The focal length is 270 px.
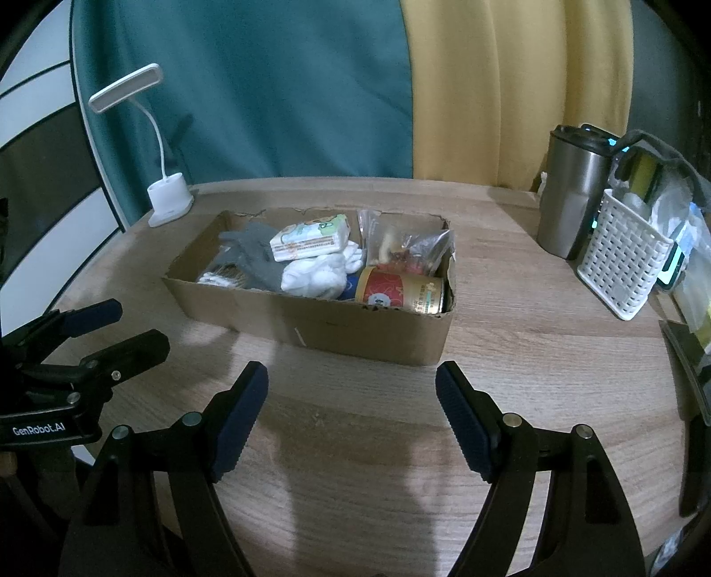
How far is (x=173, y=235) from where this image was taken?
1.374 feet

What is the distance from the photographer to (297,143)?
0.482m

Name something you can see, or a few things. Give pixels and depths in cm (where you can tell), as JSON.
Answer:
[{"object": "white lattice basket", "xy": [622, 266]}, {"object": "steel tumbler", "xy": [573, 195], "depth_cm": 22.6}]

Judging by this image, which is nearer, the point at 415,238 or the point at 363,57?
the point at 415,238

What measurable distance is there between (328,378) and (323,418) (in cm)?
3.4

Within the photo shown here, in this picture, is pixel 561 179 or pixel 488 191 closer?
pixel 561 179

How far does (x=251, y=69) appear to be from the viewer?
36.0 cm

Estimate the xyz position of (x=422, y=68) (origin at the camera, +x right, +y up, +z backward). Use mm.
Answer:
(113, 353, -320)

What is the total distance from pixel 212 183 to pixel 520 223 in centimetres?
67.1

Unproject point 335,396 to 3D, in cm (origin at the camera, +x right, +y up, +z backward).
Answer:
(-1.2, -8.1, -19.7)

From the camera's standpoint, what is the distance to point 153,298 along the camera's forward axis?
0.983 ft

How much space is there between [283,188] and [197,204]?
7.71 inches

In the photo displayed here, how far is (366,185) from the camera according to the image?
0.480 meters

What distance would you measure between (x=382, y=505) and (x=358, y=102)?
21.01 inches

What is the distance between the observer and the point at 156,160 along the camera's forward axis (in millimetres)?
518

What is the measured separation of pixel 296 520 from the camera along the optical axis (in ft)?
0.423

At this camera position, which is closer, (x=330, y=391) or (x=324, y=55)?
(x=330, y=391)

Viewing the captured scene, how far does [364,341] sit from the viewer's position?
194mm
